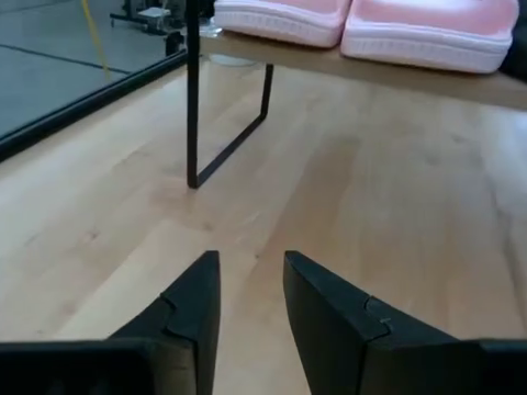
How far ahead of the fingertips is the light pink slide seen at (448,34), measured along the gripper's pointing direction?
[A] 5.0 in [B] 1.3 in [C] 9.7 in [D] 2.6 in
[A] 5.0 in
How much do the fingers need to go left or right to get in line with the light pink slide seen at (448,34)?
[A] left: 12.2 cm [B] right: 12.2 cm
[B] right: 12.2 cm
